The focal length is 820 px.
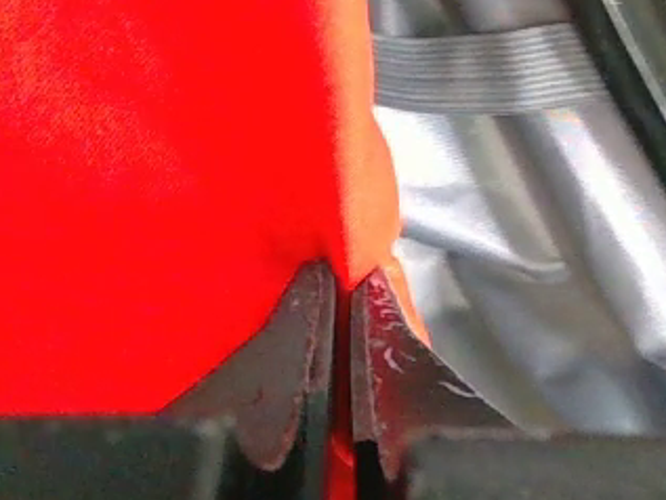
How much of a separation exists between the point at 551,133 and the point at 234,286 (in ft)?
0.343

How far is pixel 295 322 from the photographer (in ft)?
0.372

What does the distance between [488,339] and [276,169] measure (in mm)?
149

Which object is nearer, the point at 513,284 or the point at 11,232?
the point at 11,232

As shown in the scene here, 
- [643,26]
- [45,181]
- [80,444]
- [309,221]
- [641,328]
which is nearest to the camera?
[80,444]

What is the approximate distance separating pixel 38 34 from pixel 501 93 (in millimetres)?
119

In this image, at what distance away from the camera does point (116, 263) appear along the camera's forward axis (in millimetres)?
171

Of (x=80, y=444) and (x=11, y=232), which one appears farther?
(x=11, y=232)

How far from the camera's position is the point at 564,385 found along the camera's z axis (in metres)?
0.258

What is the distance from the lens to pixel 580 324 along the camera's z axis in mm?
254

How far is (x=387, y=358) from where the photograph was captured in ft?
0.326

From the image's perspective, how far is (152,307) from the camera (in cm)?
17.1

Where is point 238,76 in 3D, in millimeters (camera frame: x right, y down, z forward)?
(-18, -33, 154)

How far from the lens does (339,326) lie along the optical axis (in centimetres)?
11.9

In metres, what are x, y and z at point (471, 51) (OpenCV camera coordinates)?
(0.038, -0.054, 0.220)

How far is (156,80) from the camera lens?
0.164 meters

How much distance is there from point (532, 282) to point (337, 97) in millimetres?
153

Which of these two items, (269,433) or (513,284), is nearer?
(269,433)

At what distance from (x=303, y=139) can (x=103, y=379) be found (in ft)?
0.231

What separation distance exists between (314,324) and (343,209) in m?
0.023

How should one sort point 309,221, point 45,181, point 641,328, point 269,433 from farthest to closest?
point 641,328 → point 45,181 → point 309,221 → point 269,433

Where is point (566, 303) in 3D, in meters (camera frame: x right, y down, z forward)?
(0.073, 0.017, 0.256)

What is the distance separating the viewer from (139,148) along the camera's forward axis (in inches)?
6.58
